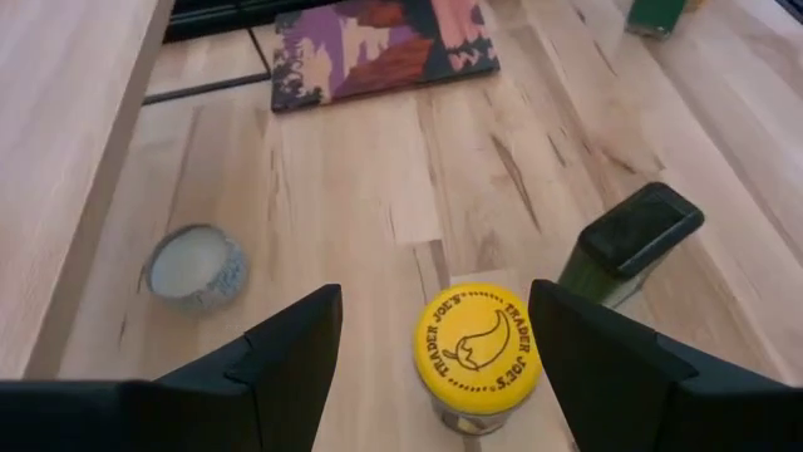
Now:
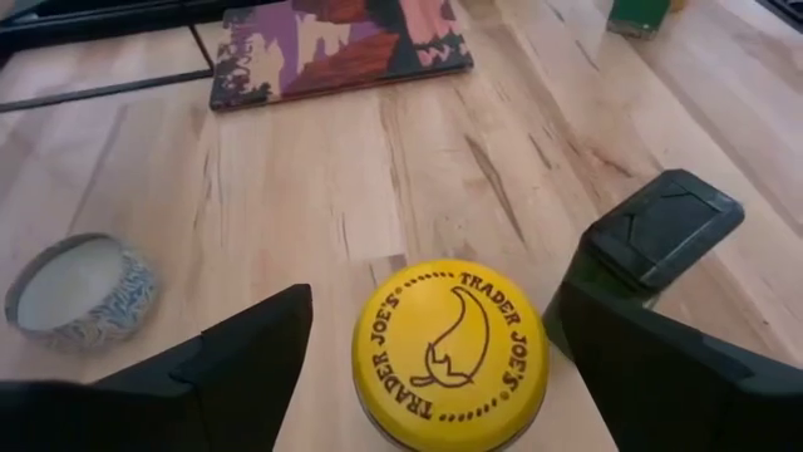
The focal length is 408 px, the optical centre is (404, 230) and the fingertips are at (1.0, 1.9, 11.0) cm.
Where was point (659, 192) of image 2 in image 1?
[640, 201]
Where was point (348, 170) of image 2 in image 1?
[392, 166]
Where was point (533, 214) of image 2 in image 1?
[548, 206]
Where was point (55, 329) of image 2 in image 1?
[184, 296]
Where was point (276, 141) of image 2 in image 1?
[330, 140]
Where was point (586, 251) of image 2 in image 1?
[581, 246]
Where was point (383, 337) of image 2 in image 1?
[440, 317]
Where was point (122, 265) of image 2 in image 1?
[225, 249]
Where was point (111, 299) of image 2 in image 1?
[221, 274]
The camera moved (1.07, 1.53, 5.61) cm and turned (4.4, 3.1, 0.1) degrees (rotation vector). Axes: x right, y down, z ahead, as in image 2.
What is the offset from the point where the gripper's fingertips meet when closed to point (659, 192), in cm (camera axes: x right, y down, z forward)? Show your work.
Same point in image 1: (640, 201)
Lens distortion: small
Without the rotation = (640, 201) rotated by (-4.4, -3.1, -0.1) degrees = (611, 232)
Shift in x = 611 - 659 = -48 px
Pixels from centre = 611 - 404 = 207 px
Depth = (focal length * move right - pixels from centre * move ahead) / shift = (408 * 1.07 - 207 * 5.61) / (-48) = (436.56 - 1161.27) / (-48) = -724.71 / (-48) = 15.1 cm
Right of the camera = (x - centre x) * depth / focal length = (659 - 404) * 15.1 / 408 = 9.4 cm
Down from the camera = (y - centre y) * depth / focal length = (192 - 230) * 15.1 / 408 = -1.4 cm
Offset = (right, down, depth) - fingertips = (9.4, -1.4, 15.1) - (1.0, 1.9, 11.0) = (8.4, -3.3, 4.1) cm
Between the fingers? no
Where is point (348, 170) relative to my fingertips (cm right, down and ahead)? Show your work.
Same point in image 1: (392, 166)
Lens distortion: small
Without the rotation = (392, 166) rotated by (-4.4, -3.1, -0.1) degrees = (370, 198)
Shift in y = 198 - 170 = 28 px
Pixels from centre = 198 - 230 = -32 px
Depth = (focal length * move down - pixels from centre * move ahead) / shift = (408 * 1.53 - (-32) * 5.61) / 28 = (624.24 - (-179.52)) / 28 = 803.76 / 28 = 28.7 cm
Right of the camera = (x - centre x) * depth / focal length = (348 - 404) * 28.7 / 408 = -3.9 cm
Down from the camera = (y - centre y) * depth / focal length = (170 - 230) * 28.7 / 408 = -4.2 cm
Offset = (right, down, depth) - fingertips = (-3.9, -4.2, 28.7) - (1.0, 1.9, 11.0) = (-4.9, -6.1, 17.7) cm
Between the fingers? no
